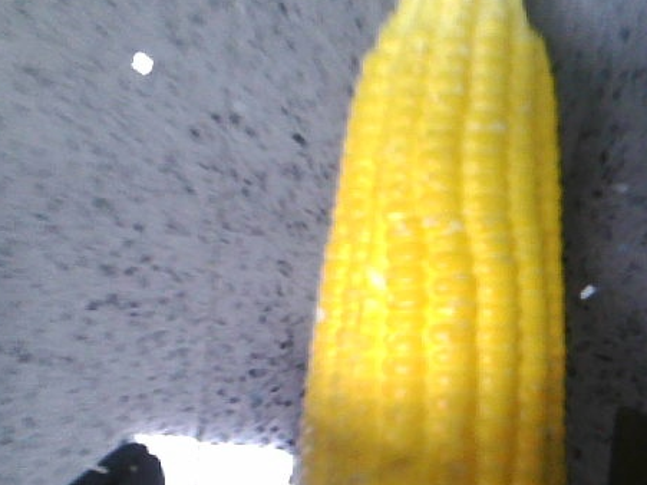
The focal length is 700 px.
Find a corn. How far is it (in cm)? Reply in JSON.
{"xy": [432, 355], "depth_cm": 11.8}
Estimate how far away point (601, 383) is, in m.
0.156
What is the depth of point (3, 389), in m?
0.181
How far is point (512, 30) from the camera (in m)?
0.132
